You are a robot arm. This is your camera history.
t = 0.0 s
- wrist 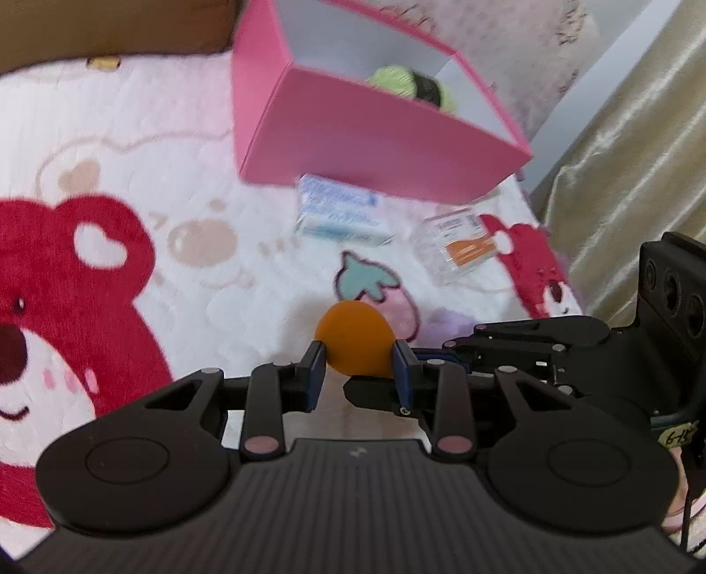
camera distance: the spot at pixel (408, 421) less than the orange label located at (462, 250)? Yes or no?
yes
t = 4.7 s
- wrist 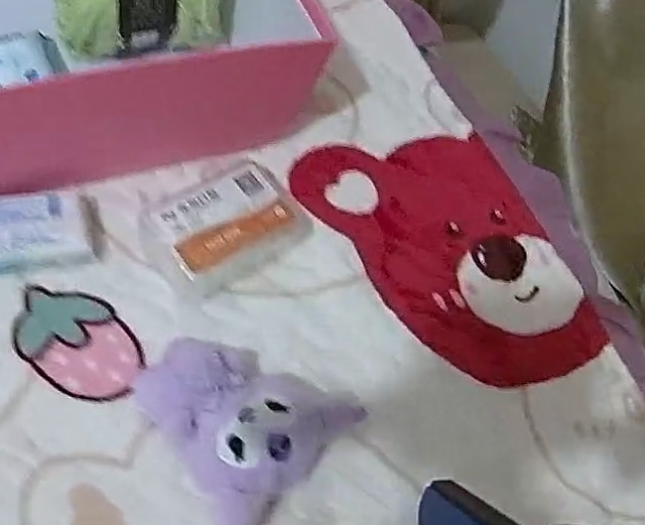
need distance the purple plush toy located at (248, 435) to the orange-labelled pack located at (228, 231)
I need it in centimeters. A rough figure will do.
13 centimetres
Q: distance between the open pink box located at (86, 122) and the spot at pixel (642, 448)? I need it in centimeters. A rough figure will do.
43 centimetres
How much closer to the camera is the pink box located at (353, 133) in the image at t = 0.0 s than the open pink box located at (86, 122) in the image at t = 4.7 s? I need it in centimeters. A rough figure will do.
18 centimetres
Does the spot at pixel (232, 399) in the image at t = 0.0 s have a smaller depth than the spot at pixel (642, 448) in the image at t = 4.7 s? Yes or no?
yes
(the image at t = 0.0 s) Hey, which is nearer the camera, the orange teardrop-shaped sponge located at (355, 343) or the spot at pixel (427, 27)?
the orange teardrop-shaped sponge located at (355, 343)
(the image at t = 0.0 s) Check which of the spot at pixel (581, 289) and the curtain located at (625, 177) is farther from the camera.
the spot at pixel (581, 289)
